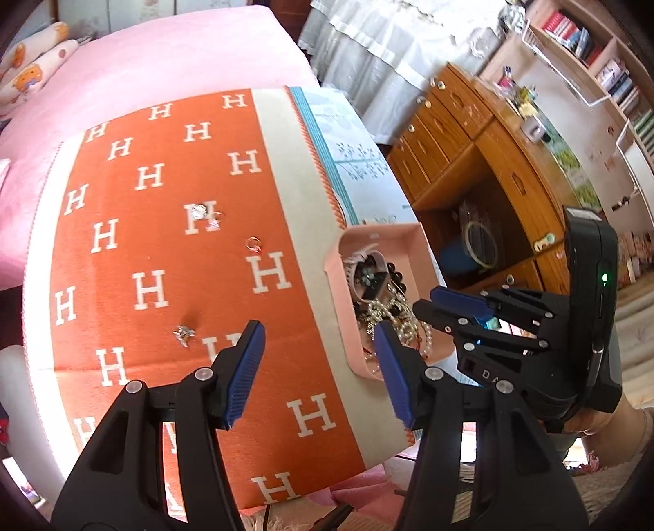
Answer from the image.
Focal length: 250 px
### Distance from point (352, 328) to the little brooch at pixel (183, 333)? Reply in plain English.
The actual distance between the little brooch at pixel (183, 333) and point (352, 328) is close to 7.4 in.

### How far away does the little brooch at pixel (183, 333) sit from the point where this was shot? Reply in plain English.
The depth of the little brooch at pixel (183, 333) is 9.5 in.

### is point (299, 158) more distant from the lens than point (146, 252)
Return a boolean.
true

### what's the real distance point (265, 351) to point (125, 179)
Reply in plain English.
The real-world distance between point (265, 351) and point (125, 179) is approximately 13.1 in.

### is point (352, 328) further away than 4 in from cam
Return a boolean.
true

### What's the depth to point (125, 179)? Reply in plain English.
Point (125, 179) has a depth from the camera of 11.4 in.

